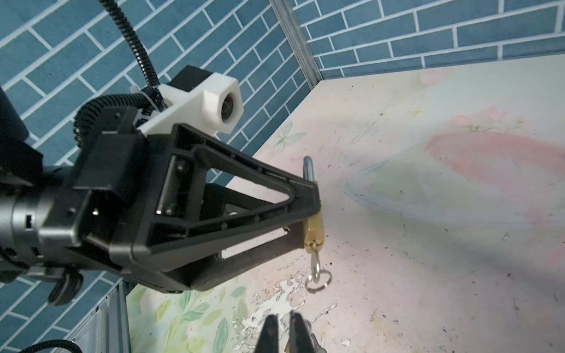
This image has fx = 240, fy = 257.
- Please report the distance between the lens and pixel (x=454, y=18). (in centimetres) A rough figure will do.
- 42 centimeters or so.
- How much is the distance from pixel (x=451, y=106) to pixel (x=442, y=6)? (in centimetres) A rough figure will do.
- Roughly 18 centimeters.
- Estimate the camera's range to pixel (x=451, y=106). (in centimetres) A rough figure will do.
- It's roughly 38 centimeters from the lens.
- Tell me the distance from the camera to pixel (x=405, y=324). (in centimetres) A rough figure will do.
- About 22 centimeters from the camera.
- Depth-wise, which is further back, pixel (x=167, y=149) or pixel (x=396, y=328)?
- Pixel (x=396, y=328) lies farther out.
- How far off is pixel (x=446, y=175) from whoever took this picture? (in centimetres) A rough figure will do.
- Maybe 30 centimeters.
